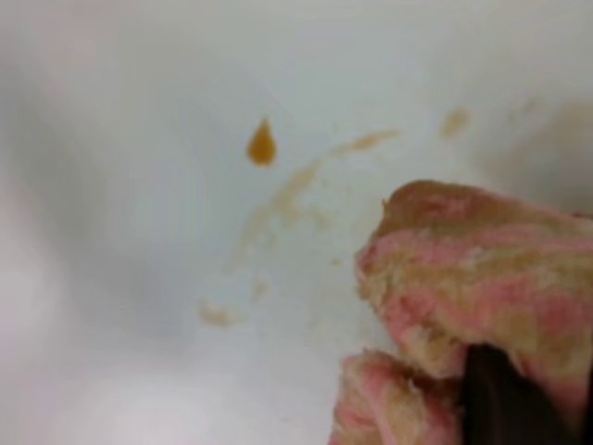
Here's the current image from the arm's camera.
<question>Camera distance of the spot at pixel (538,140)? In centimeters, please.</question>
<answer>Somewhere near 15.1 centimetres.</answer>
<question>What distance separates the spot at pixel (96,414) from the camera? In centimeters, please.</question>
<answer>Looks like 20.7 centimetres.</answer>
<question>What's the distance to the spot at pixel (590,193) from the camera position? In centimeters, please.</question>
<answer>It's 14.7 centimetres away.</answer>
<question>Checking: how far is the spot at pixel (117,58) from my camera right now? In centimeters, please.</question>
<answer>The depth is 19.7 centimetres.</answer>
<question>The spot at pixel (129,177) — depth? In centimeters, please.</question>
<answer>19.8 centimetres, roughly.</answer>
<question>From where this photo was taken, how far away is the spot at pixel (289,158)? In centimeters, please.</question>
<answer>17.7 centimetres from the camera.</answer>
